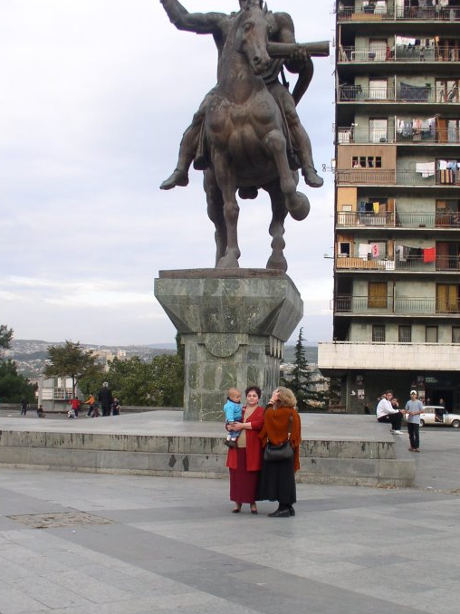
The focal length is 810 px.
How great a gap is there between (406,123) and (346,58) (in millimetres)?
5765

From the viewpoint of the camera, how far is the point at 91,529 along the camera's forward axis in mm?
7149

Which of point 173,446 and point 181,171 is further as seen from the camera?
point 181,171

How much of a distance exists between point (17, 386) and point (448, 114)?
43242 mm

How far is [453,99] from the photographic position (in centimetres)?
5108

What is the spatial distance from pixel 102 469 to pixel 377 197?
42.2m

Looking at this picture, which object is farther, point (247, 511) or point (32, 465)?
point (32, 465)

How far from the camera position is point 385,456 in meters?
11.0

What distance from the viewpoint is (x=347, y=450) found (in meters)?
11.0

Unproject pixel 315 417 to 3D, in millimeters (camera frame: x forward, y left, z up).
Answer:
(19729, -2102, -2704)

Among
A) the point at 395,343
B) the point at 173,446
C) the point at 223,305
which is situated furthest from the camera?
the point at 395,343

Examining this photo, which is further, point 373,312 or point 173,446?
point 373,312

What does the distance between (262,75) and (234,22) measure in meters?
1.07

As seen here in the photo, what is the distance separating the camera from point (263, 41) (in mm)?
14024

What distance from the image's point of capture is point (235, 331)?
13718mm

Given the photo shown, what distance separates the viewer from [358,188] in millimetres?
50809

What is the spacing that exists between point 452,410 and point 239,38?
39.3 m

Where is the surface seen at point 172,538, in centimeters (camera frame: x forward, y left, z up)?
(686, 49, -198)

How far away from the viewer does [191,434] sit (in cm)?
1151

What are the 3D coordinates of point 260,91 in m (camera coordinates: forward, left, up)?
(14.28, -0.53, 3.74)

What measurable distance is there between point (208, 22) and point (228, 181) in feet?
9.30

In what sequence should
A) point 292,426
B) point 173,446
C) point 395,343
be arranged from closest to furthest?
point 292,426 < point 173,446 < point 395,343

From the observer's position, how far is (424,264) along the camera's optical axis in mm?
50330
